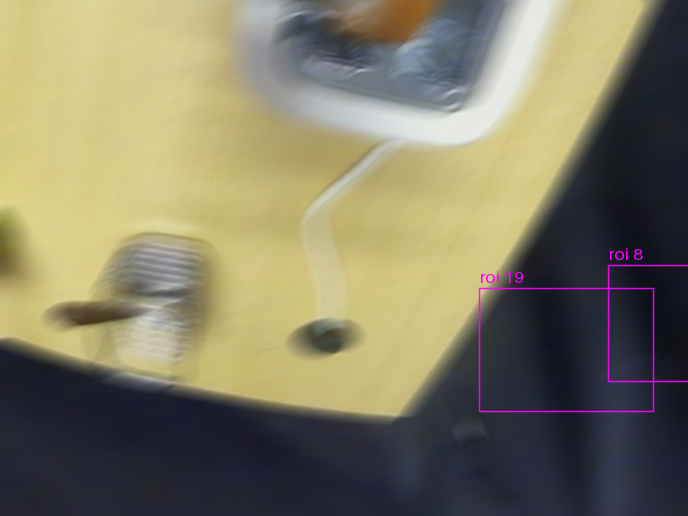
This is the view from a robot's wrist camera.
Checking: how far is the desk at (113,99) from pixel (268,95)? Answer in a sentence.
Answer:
The 3D distance between the desk at (113,99) and pixel (268,95) comes to 0.220 meters.
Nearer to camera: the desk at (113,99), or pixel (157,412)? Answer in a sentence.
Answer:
Out of the desk at (113,99) and pixel (157,412), closest to the camera is the desk at (113,99).
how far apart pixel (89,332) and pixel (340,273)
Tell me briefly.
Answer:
Straight-line distance, pixel (89,332) to pixel (340,273): 0.294 meters.
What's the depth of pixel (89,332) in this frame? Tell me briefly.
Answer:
Pixel (89,332) appears at a camera distance of 0.513 meters.
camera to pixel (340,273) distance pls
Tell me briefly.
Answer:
The depth at pixel (340,273) is 0.474 meters.
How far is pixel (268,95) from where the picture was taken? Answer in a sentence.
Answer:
Seen from the camera, pixel (268,95) lies at a depth of 0.193 meters.
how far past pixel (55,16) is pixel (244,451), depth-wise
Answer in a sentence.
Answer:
How much farther pixel (244,451) is than pixel (55,16) from the camera: 0.411 meters.
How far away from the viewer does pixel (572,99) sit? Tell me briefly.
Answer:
Along the camera's viewing axis, pixel (572,99) is 0.359 meters out.
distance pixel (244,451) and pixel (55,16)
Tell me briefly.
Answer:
The straight-line distance between pixel (244,451) and pixel (55,16) is 0.672 meters.
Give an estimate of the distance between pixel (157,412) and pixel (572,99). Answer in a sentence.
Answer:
A string stretched from pixel (157,412) to pixel (572,99) would measure 0.687 meters.
